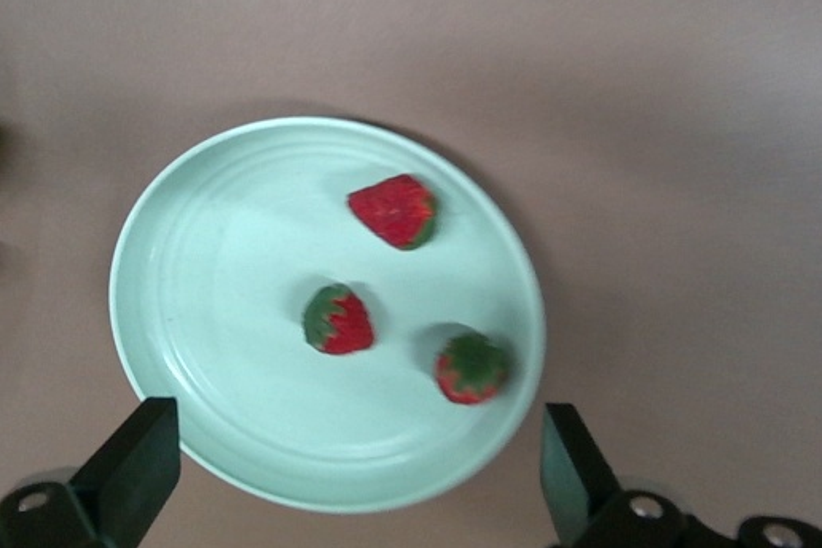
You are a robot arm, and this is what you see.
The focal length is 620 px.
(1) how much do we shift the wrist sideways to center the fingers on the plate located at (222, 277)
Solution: left 7.7 cm
